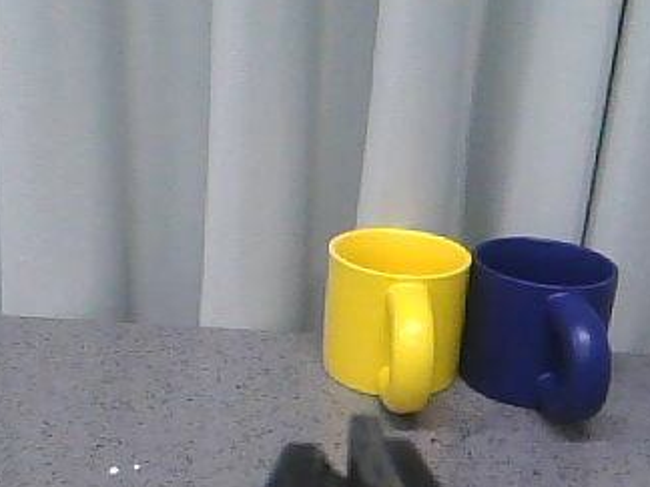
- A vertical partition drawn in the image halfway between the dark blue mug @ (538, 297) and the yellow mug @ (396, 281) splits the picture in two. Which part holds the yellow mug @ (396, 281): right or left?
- left
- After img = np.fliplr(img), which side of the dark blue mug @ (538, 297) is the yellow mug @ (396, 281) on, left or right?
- right
